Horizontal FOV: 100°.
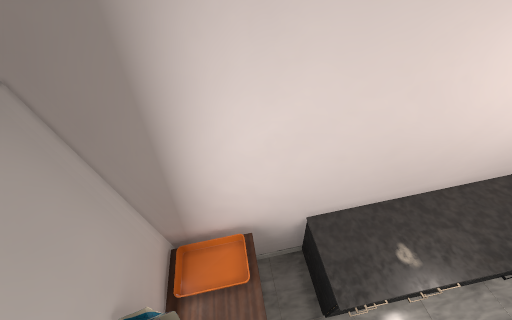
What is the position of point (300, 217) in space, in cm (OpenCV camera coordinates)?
(34.8, 45.0, 168.5)

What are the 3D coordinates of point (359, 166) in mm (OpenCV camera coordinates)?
(629, 40, 1310)

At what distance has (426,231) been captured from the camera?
150.8 centimetres

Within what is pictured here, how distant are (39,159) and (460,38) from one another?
1.557 m

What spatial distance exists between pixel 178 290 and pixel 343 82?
1.483m

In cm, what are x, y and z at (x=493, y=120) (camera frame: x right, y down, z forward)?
(133.2, -22.1, 120.8)

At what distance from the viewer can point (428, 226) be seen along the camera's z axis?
1529 millimetres

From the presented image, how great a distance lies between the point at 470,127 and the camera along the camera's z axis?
1.218m

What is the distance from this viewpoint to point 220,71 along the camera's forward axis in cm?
73.9

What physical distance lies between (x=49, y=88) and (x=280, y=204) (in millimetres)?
1264

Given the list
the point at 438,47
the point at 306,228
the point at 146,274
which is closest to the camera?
the point at 438,47

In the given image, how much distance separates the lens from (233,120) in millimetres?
898

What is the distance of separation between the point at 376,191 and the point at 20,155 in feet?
6.151

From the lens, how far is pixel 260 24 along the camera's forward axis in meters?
0.656

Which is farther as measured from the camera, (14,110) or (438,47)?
(438,47)

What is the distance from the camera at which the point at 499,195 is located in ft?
5.358

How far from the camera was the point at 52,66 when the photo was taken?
0.641 meters

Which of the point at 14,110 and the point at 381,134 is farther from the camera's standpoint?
the point at 381,134

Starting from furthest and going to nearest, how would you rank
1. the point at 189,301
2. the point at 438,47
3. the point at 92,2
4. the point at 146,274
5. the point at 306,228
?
the point at 306,228, the point at 189,301, the point at 146,274, the point at 438,47, the point at 92,2

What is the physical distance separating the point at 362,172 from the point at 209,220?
41.44 inches

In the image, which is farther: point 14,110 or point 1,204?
point 14,110

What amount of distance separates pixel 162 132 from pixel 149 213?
2.114 feet

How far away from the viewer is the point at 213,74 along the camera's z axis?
2.436ft
